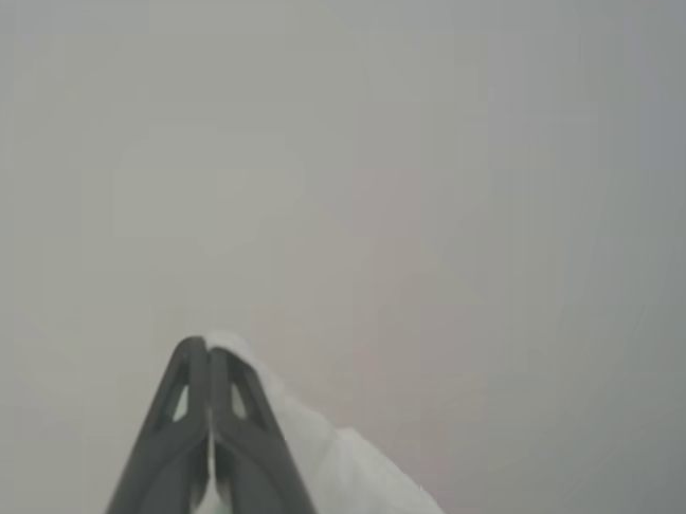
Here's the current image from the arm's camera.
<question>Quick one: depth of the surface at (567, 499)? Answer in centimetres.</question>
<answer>Approx. 35 cm</answer>
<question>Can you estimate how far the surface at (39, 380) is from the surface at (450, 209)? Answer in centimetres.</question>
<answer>Approx. 24 cm</answer>
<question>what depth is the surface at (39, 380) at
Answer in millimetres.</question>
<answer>Approx. 231 mm</answer>
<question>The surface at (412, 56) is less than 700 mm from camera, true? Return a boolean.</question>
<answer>True</answer>
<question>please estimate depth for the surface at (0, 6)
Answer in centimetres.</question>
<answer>Approx. 25 cm</answer>
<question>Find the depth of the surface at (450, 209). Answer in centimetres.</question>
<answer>Approx. 31 cm</answer>
